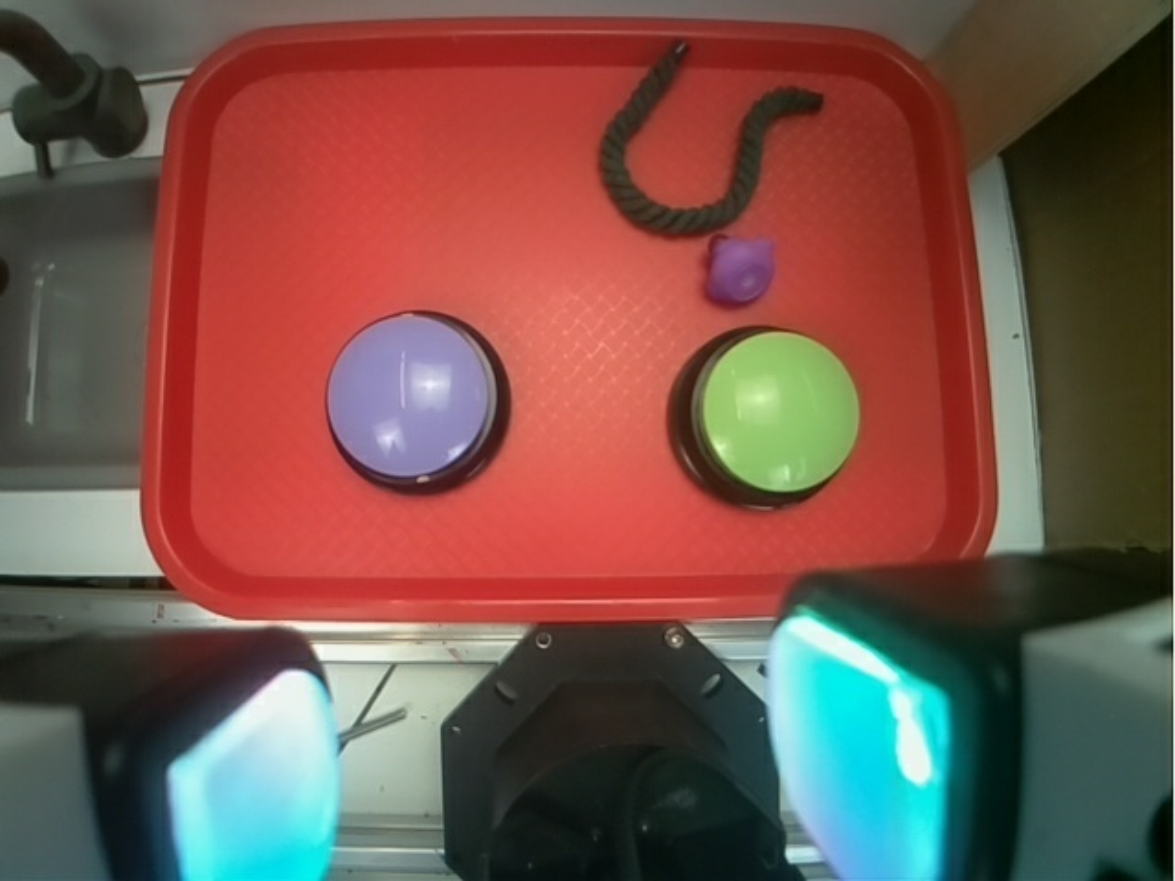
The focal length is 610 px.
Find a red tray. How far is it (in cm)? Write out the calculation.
Location: (549, 166)
Edges: (153, 321), (981, 321)
Apparent size = 981 - 153 = 828 px
Physical size ~ 41.1 cm
Distance = focal length * physical size / apparent size = 610 * 41.1 / 828 = 30.3 cm
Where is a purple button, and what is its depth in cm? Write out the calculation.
Location: (414, 397)
Edges: (327, 401), (498, 401)
Apparent size = 498 - 327 = 171 px
Physical size ~ 7.7 cm
Distance = focal length * physical size / apparent size = 610 * 7.7 / 171 = 27.5 cm
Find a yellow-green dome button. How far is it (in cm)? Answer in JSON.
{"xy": [775, 413], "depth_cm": 26.5}
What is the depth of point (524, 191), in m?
0.31
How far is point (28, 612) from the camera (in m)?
0.29
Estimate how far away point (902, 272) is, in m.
0.31
